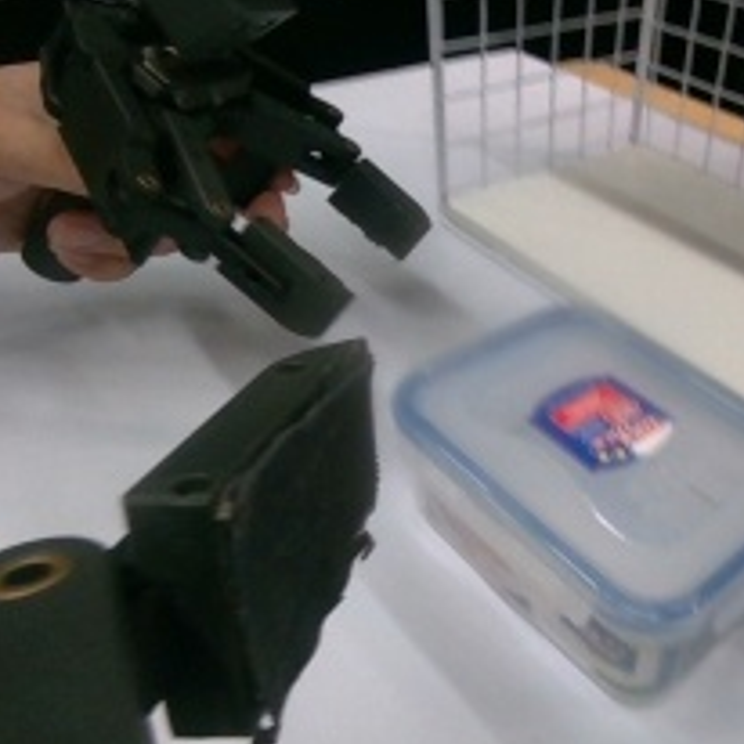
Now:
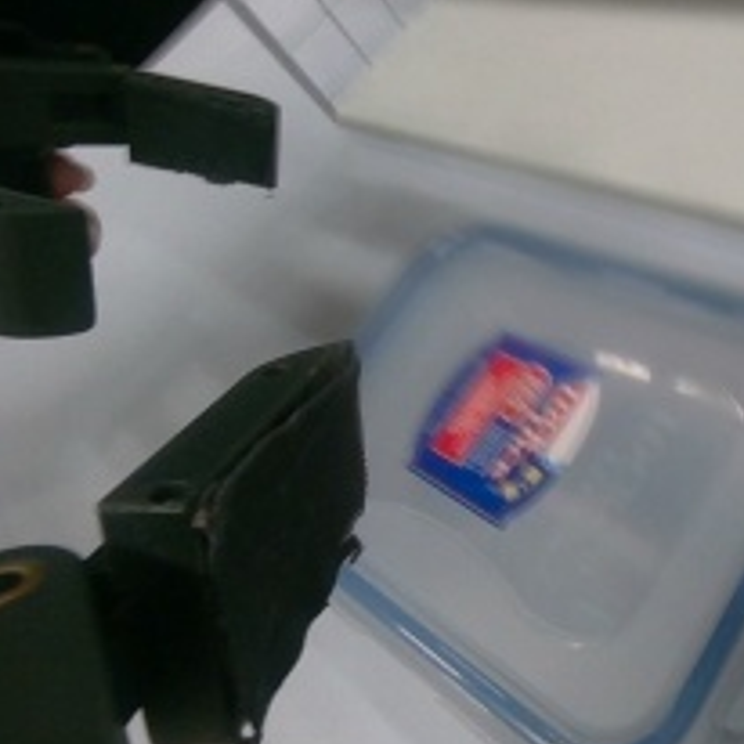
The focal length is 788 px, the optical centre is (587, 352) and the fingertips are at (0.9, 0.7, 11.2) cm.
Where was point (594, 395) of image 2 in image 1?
[668, 429]
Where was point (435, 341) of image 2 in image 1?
[554, 362]
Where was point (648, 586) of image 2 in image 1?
[683, 534]
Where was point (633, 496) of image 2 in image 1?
[683, 487]
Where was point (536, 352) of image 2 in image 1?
[632, 393]
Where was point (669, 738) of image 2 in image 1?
[681, 610]
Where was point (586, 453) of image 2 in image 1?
[658, 456]
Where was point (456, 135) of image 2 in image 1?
[550, 262]
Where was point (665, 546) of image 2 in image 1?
[698, 518]
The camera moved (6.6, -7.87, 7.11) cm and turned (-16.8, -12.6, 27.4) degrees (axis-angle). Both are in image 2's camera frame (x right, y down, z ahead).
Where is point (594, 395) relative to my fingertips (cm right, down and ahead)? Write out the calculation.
Match in image 1: (668, 429)
Lens distortion: small
Without the rotation = (668, 429) rotated by (16.8, 12.6, -27.4) degrees = (820, 108)
Parallax in y = 108 − 395 = -287 px
Pixels from centre = 108 − 352 = -244 px
Depth = (focal length × move down − pixels from centre × move ahead) / parallax = (788 × (-7.87) − (-244) × 7.11) / (-287) = (-6201.56 − (-1734.84)) / (-287) = -4466.72 / (-287) = 15.6 cm
Right of the camera = (x − centre x) × depth / focal length = (594 − 587) × 15.6 / 788 = 0.1 cm
Down from the camera = (y − centre y) × depth / focal length = (395 − 352) × 15.6 / 788 = 0.9 cm
From the fingertips = (right, down, depth) − fingertips = (0.1, 0.9, 15.6) − (0.9, 0.7, 11.2) = (-0.8, 0.2, 4.4) cm
Would closing now pinch that exact spot? no
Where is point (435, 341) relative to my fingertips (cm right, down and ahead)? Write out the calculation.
Match in image 1: (554, 362)
Lens distortion: small
Without the rotation = (554, 362) rotated by (16.8, 12.6, -27.4) degrees = (677, 104)
Parallax in x = 677 − 435 = 242 px
Pixels from centre = 677 − 587 = 90 px
Depth = (focal length × move right − pixels from centre × move ahead) / parallax = (788 × 6.6 − 90 × 7.11) / 242 = (5200.8 − 639.9) / 242 = 4560.9 / 242 = 18.8 cm
Right of the camera = (x − centre x) × depth / focal length = (435 − 587) × 18.8 / 788 = -3.6 cm
Down from the camera = (y − centre y) × depth / focal length = (341 − 352) × 18.8 / 788 = -0.3 cm
From the fingertips = (right, down, depth) − fingertips = (-3.6, -0.3, 18.8) − (0.9, 0.7, 11.2) = (-4.5, -1.0, 7.6) cm
Would closing now pinch that exact spot? no
